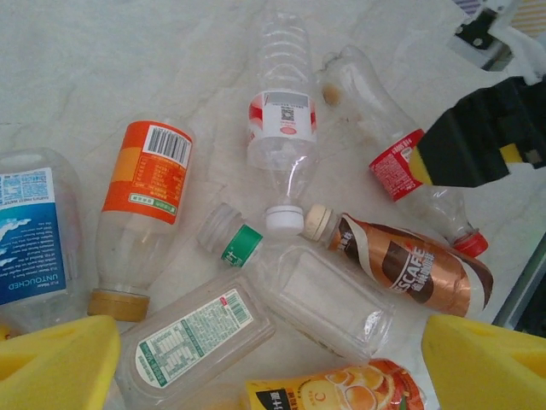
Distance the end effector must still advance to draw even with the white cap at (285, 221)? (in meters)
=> Measured along the approach axis, the fingertips are short of the white cap at (285, 221) by 0.174 m.
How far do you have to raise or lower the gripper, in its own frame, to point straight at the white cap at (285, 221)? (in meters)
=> The TCP, moving up or down in the gripper's own frame to center on the white cap at (285, 221), needs to go 0.060 m down.
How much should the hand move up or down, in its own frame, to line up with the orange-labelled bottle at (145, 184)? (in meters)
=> The up/down move of the end effector in its own frame that lines it up with the orange-labelled bottle at (145, 184) is 0.021 m down.
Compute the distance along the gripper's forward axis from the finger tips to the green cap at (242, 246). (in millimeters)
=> Depth-wise, along the approach, the green cap at (242, 246) lies in front of the fingers by 152 mm.
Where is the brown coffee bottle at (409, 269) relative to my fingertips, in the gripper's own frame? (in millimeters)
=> In the end effector's own frame, reaching the brown coffee bottle at (409, 269) takes a move of 117 mm to the right, 96 mm down and 157 mm forward.
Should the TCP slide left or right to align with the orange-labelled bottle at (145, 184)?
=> With the gripper as reference, the orange-labelled bottle at (145, 184) sits to the left.
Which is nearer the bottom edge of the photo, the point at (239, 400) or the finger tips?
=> The point at (239, 400) is nearer the bottom of the photo than the finger tips.
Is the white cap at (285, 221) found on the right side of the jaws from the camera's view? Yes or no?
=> Yes
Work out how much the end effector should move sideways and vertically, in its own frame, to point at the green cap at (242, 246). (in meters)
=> The sideways and vertical offset from the gripper's axis to the green cap at (242, 246) is 0.020 m to the left and 0.070 m down.
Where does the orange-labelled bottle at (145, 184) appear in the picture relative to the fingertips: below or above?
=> The orange-labelled bottle at (145, 184) appears above the fingertips in the picture.
